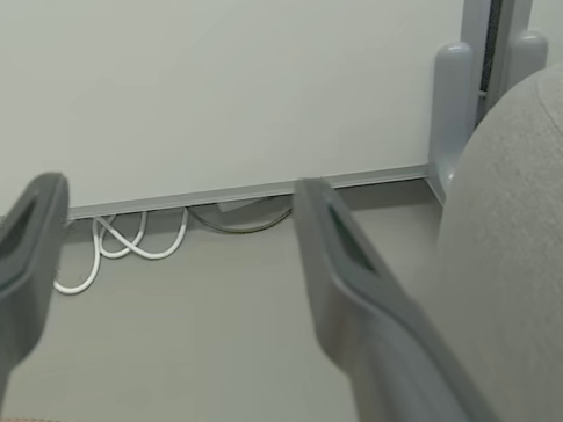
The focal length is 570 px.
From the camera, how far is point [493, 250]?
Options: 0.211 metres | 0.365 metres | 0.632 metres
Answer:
0.365 metres
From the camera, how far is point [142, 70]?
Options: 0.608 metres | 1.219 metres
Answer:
0.608 metres
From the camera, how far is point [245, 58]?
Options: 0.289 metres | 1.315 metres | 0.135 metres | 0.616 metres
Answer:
0.616 metres
